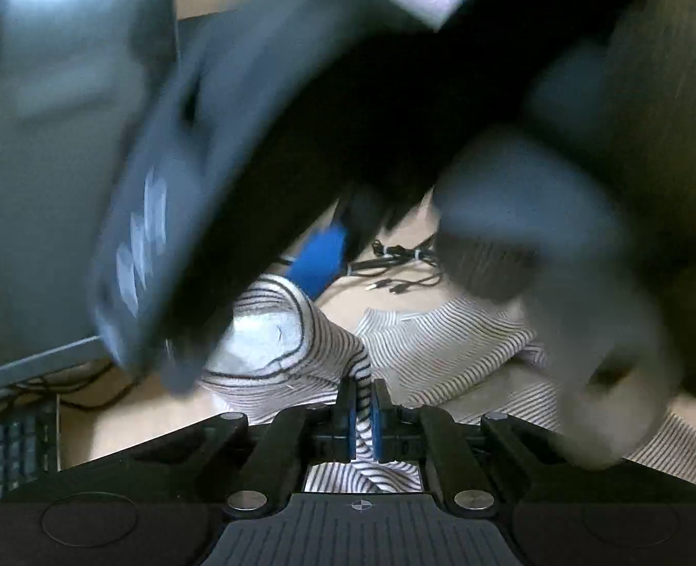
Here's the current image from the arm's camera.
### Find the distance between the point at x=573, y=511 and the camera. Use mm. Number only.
48

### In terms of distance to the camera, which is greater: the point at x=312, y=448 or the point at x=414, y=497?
point at x=312, y=448

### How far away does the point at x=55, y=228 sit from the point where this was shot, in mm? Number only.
237

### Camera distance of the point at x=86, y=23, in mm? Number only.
204

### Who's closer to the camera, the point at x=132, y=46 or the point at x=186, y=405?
point at x=132, y=46

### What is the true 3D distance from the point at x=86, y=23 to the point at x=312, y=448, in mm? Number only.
348

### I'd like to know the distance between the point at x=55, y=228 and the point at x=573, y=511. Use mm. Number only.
340

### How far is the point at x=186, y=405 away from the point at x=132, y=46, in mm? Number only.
317

